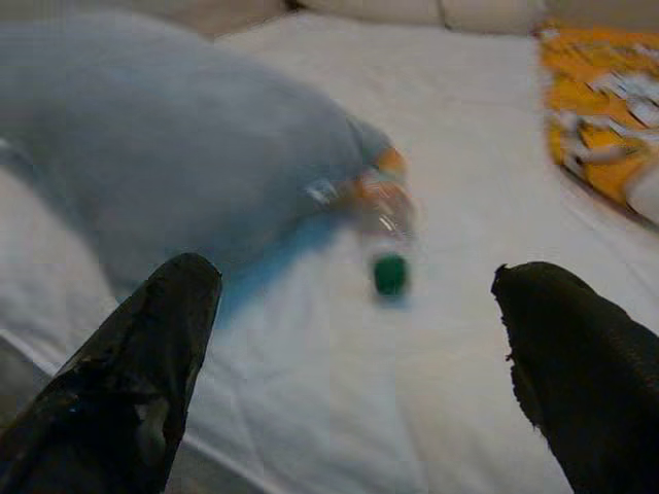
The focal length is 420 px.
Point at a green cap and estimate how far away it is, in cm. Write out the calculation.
Pixel: (389, 268)
Edge pixels: (390, 254), (390, 295)
Size in pixels = 295 - 254 = 41 px
Real size ≈ 3.3 cm
Distance from the camera = focal length · real size / size in pixels = 420 · 3.3 / 41 = 33.8 cm
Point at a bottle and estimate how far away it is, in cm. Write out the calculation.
Pixel: (385, 210)
Edge pixels: (359, 225), (412, 221)
Size in pixels = √((412 - 359)² + (225 - 221)²) = 53 px
Real size ≈ 5.2 cm
Distance from the camera = focal length · real size / size in pixels = 420 · 5.2 / 53 = 41.2 cm
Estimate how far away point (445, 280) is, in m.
0.375
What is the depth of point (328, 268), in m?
0.377
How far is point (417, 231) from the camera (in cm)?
43.0
